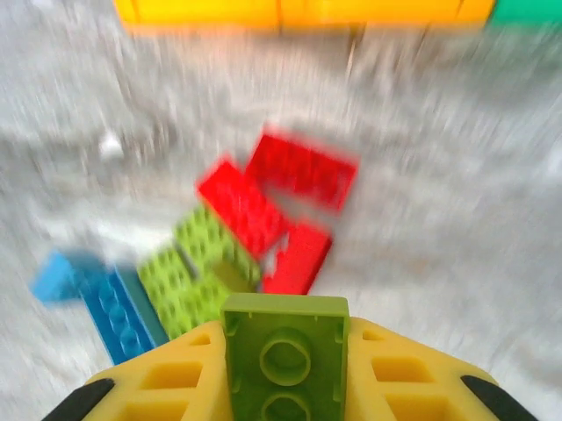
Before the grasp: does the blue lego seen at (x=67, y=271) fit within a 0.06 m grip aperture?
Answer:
yes
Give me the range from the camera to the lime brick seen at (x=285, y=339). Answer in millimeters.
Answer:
The lime brick seen at (x=285, y=339) is at a depth of 70 mm.
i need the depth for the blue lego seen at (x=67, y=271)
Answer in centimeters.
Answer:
The z-distance from the camera to the blue lego seen at (x=67, y=271) is 22 cm.
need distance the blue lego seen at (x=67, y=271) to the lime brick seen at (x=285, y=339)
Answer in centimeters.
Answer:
In the real scene, the blue lego seen at (x=67, y=271) and the lime brick seen at (x=285, y=339) are separated by 20 cm, point to point.
